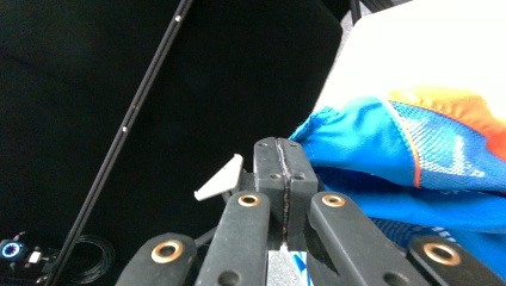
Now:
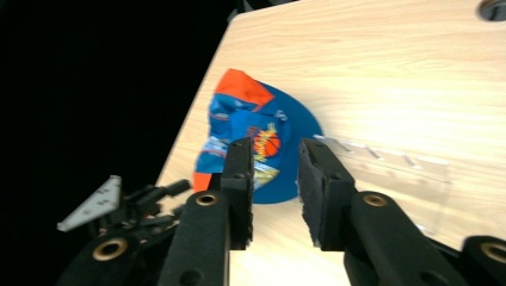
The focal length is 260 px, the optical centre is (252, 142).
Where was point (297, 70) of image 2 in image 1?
[437, 66]
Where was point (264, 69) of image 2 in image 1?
[396, 68]
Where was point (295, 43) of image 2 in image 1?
[433, 38]
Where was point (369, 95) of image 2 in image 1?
out of view
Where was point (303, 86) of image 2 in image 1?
[445, 81]
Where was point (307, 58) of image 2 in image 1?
[449, 53]
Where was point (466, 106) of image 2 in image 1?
out of view
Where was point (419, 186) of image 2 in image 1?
out of view
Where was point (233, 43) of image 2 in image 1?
[359, 46]
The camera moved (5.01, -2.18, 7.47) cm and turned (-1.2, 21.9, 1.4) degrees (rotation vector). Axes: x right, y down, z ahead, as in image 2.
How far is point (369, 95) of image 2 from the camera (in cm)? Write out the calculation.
Match in image 1: out of view, so can't triangulate
Depth: about 37.8 cm
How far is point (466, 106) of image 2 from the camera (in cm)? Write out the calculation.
Match in image 1: out of view, so can't triangulate
Depth: about 30.1 cm
